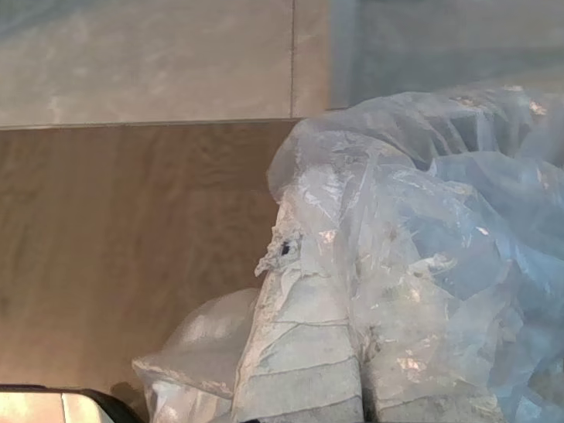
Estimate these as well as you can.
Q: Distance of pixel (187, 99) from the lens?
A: 90.2 centimeters
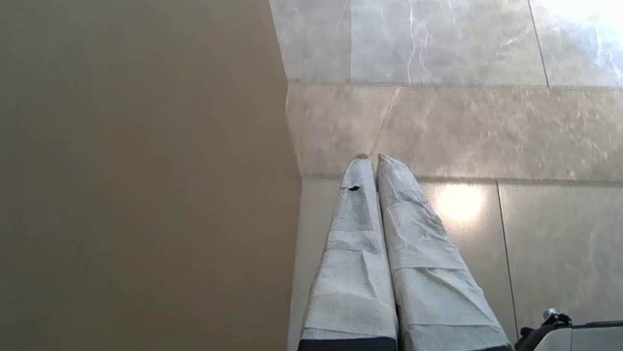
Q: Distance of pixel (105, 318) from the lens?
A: 21.5 centimeters
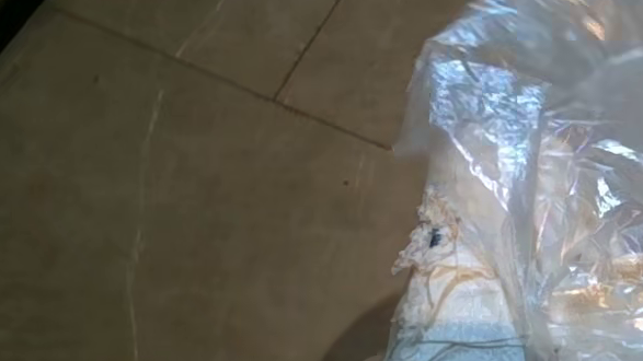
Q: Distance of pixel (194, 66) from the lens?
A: 91.3 centimeters
